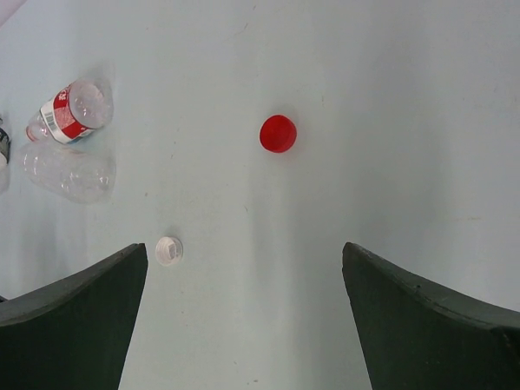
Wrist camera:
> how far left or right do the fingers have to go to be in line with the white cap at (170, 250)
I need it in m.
left 0.08
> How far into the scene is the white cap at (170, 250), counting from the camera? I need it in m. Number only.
0.37
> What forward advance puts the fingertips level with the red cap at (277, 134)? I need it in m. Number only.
0.16
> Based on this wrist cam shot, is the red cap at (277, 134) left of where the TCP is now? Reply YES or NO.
NO
